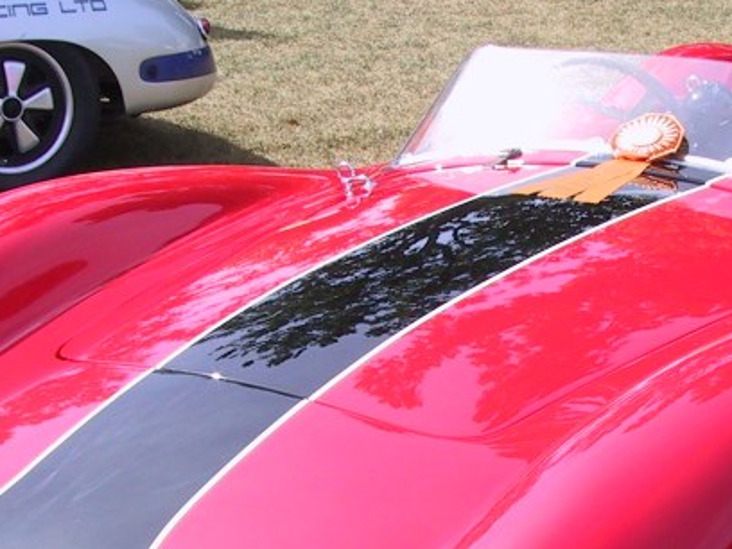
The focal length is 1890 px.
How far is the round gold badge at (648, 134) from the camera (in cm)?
391.8
